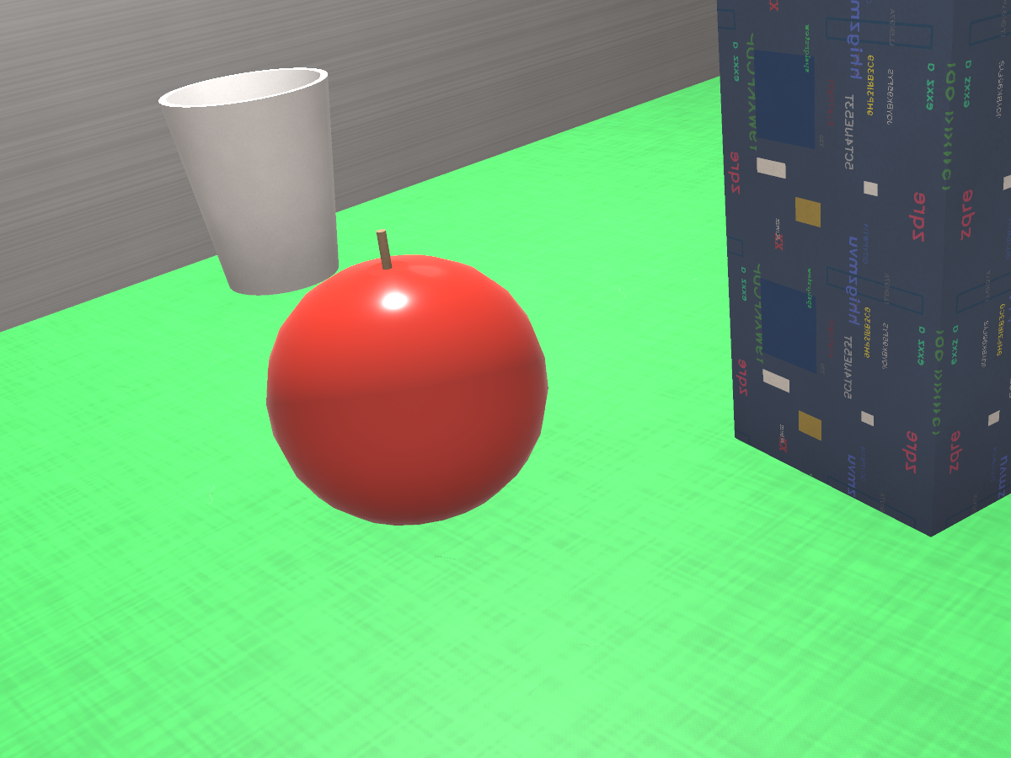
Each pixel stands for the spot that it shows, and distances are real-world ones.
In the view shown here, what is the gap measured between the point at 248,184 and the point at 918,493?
0.992 feet

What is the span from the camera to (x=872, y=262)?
0.272 metres

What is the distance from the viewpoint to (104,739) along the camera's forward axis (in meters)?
0.255

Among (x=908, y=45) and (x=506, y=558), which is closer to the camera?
(x=908, y=45)

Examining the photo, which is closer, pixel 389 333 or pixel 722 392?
pixel 389 333

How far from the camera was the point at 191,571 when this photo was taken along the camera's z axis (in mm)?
312

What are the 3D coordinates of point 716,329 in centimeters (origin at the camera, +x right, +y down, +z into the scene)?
(7.5, -1.8, 41.4)

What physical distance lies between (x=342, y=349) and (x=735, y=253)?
0.109 metres

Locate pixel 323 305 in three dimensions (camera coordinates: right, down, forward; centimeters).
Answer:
(-4.6, -1.9, 29.5)

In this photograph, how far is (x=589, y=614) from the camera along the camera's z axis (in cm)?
27.5

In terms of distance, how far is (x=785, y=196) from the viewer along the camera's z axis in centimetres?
29.0

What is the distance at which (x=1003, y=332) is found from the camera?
0.900 feet

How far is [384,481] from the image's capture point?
287 millimetres

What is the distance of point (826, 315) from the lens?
0.956 feet

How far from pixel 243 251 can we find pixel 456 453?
24.2 centimetres
